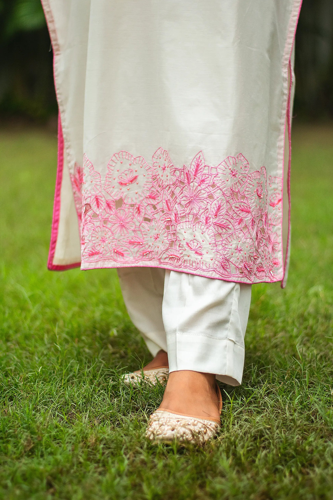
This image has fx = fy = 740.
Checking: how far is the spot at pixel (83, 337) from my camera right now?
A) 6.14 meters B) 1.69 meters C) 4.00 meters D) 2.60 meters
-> B
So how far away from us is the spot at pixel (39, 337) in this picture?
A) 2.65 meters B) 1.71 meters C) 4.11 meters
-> B
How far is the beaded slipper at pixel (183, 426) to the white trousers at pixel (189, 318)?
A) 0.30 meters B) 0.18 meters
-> B
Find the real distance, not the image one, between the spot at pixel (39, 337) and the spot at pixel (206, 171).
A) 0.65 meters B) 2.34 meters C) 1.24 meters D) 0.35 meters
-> A
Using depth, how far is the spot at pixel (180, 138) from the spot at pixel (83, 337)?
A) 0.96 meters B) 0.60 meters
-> B
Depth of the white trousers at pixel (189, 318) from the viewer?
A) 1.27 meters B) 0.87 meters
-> A
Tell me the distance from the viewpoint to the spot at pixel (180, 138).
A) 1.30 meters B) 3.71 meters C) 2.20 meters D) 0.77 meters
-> A
